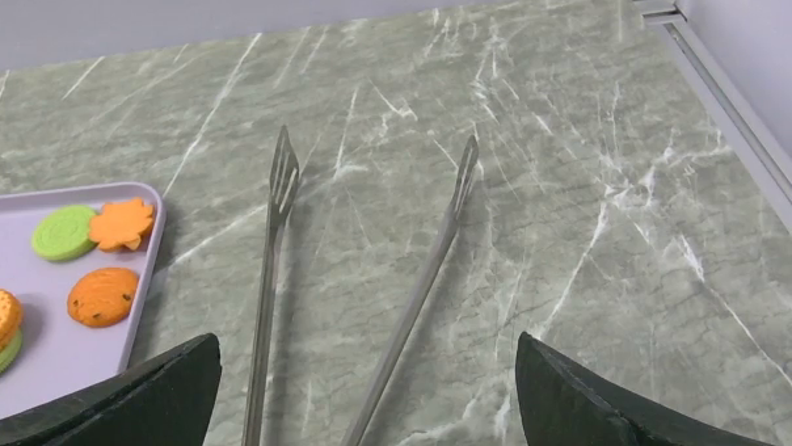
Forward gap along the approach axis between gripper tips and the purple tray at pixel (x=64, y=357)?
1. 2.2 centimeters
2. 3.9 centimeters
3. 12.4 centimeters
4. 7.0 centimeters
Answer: 4.
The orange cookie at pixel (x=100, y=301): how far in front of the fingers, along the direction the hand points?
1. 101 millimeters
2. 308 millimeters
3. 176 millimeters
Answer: 1.
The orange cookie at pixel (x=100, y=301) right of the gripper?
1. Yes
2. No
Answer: 2.
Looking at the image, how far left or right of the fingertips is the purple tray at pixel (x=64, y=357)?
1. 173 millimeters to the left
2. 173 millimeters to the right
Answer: 1.
